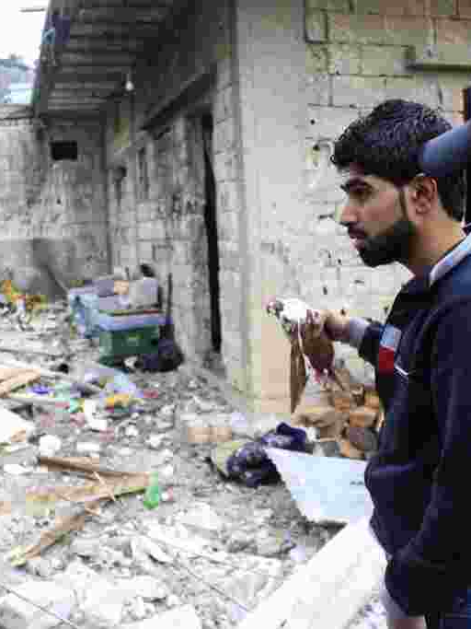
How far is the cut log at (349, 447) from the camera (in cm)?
478.1
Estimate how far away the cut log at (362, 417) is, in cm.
494.9
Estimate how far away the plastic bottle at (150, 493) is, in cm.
450.4
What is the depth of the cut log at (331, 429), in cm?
502.0
